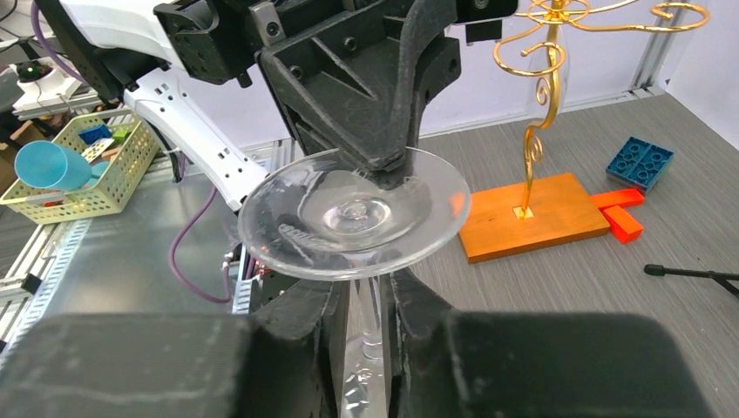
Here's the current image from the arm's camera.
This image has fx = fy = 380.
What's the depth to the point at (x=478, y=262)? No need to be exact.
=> 0.56 m
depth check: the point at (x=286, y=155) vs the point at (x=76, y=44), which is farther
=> the point at (x=286, y=155)
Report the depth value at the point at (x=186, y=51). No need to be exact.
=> 0.29 m
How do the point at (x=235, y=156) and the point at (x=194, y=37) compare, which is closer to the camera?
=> the point at (x=194, y=37)
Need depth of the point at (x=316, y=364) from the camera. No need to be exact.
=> 0.06 m
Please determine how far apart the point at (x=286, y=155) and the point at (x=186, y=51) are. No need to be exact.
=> 0.51 m
